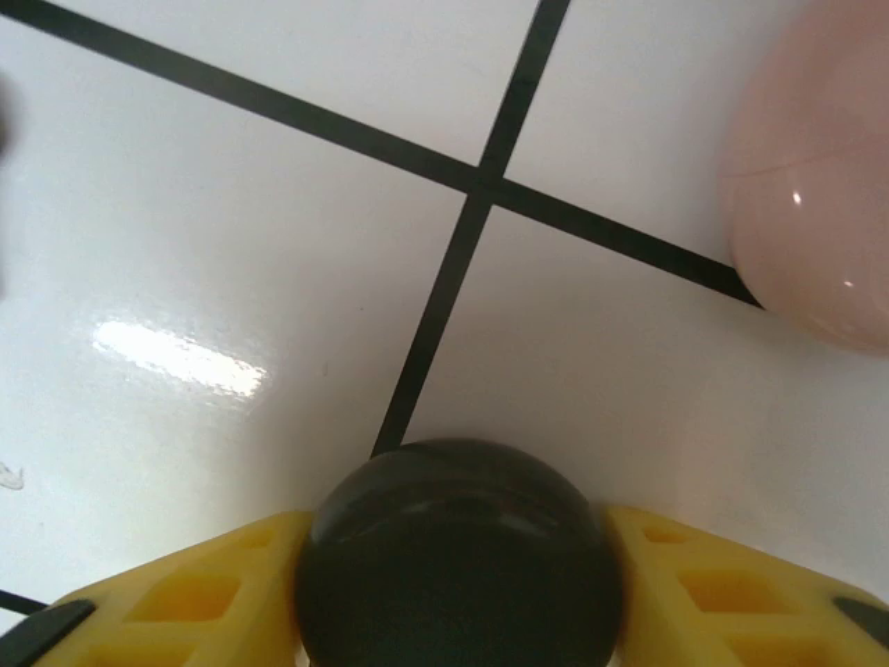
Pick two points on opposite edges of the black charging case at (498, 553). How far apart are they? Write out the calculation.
Real size ≈ 4.5 cm
Edge pixels: (302, 553), (614, 553)
Apparent size = 614 - 302 = 312 px
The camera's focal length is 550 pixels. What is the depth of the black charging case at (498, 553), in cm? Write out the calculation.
Distance = focal length * real size / apparent size = 550 * 4.5 / 312 = 7.9 cm
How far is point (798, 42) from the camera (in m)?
0.069
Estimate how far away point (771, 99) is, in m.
0.069
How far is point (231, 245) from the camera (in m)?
0.082
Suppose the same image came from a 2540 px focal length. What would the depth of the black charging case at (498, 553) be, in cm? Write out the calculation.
Distance = focal length * real size / apparent size = 2540 * 4.5 / 312 = 36.6 cm
